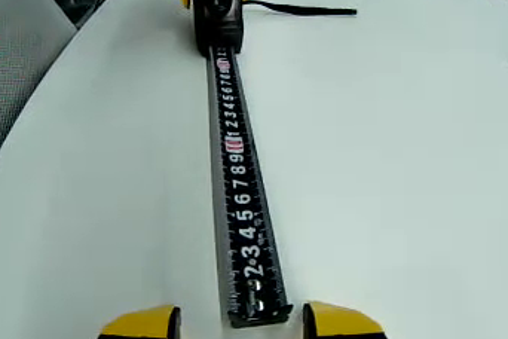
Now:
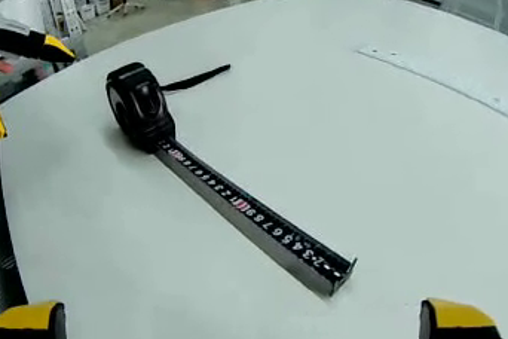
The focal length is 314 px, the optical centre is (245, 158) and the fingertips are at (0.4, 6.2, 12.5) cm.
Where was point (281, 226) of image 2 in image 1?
[252, 195]
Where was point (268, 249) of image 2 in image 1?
[217, 212]
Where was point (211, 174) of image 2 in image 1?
[237, 98]
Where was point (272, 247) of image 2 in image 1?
[221, 214]
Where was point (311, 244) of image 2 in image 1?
[264, 241]
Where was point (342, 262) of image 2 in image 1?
[278, 295]
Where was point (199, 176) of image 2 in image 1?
[223, 93]
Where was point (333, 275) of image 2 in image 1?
[252, 303]
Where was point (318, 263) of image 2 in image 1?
[250, 273]
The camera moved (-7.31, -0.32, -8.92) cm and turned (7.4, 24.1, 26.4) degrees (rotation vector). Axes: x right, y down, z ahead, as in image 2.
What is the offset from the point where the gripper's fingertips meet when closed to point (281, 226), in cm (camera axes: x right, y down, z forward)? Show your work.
Match in image 1: (252, 195)
Lens distortion: small
With the camera's turn undone = (252, 195) rotated by (-7.4, -24.1, -26.4) degrees = (145, 265)
Shift in x = 145 - 281 = -136 px
Pixels from centre = 145 - 245 = -100 px
Depth = (focal length * move right - pixels from centre * move ahead) / shift = (314 * (-7.31) - (-100) * (-8.92)) / (-136) = (-2295.34 - 892) / (-136) = -3187.34 / (-136) = 23.4 cm
Right of the camera ≈ 2.8 cm
Down from the camera ≈ 5.2 cm
From the fingertips = (right, down, depth) - fingertips = (2.8, 5.2, 23.4) - (0.4, 6.2, 12.5) = (2.4, -1.0, 10.9) cm
If I closed now, would that point be between the fingertips? no
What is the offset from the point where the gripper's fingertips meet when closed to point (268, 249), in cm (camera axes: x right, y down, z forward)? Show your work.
Match in image 1: (217, 212)
Lens distortion: small
With the camera's turn undone = (217, 212) rotated by (-7.4, -24.1, -26.4) degrees = (115, 305)
Shift in x = 115 - 268 = -153 px
Pixels from centre = 115 - 245 = -130 px
Depth = (focal length * move right - pixels from centre * move ahead) / shift = (314 * (-7.31) - (-130) * (-8.92)) / (-153) = (-2295.34 - 1159.6) / (-153) = -3454.94 / (-153) = 22.6 cm
Right of the camera ≈ 1.7 cm
Down from the camera ≈ 6.7 cm
From the fingertips = (right, down, depth) - fingertips = (1.7, 6.7, 22.6) - (0.4, 6.2, 12.5) = (1.3, 0.5, 10.1) cm
If I closed now, would that point be between the fingertips? no
